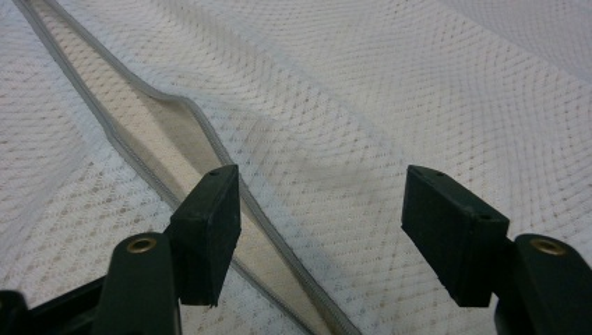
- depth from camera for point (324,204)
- Approx. 15.0 centimetres
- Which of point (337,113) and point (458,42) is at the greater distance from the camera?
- Point (458,42)
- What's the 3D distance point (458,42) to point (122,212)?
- Approx. 24.2 centimetres
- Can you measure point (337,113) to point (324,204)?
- Approx. 5.2 centimetres
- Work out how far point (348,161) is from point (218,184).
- Approx. 9.0 centimetres
